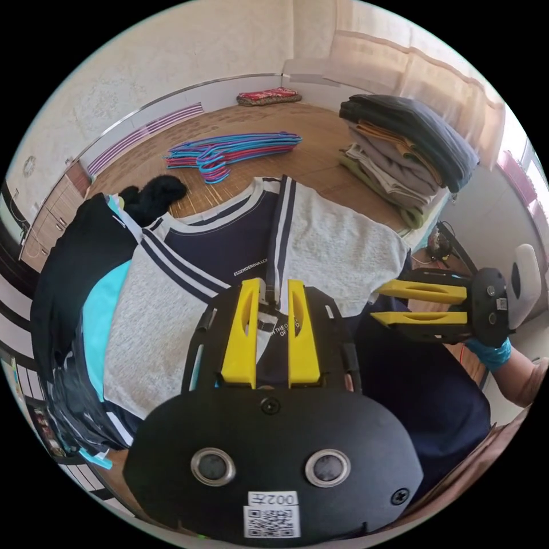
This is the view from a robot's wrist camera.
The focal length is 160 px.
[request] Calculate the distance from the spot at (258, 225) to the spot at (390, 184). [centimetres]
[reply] Straight line: 37.2 cm.
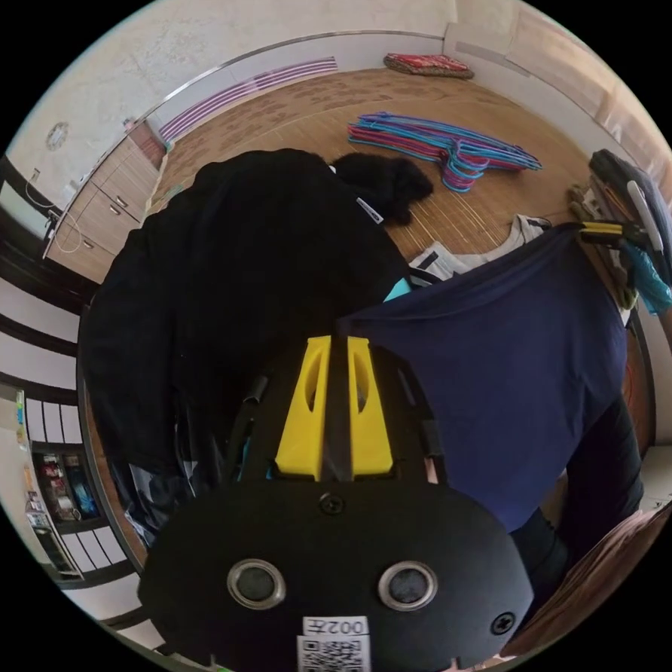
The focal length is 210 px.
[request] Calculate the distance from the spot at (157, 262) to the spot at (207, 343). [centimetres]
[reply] Straight line: 21.5 cm.
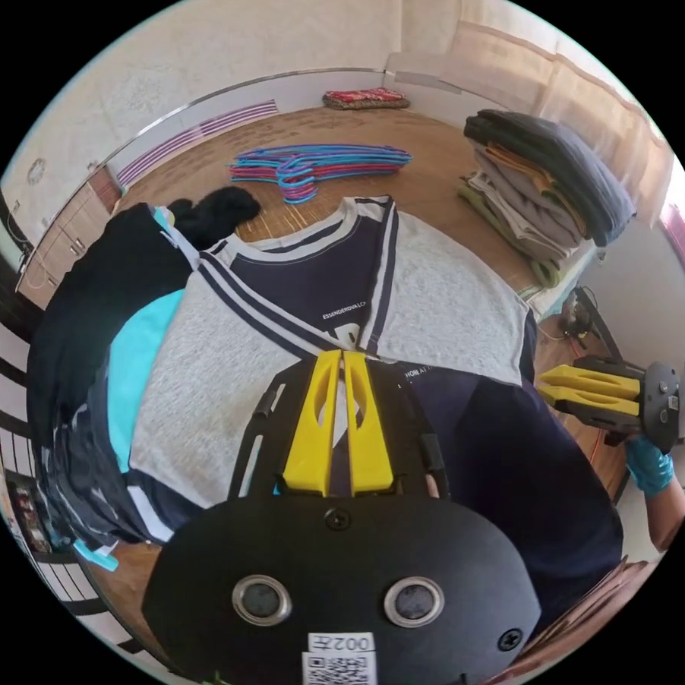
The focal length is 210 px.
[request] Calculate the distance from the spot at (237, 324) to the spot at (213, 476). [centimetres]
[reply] Straight line: 19.2 cm.
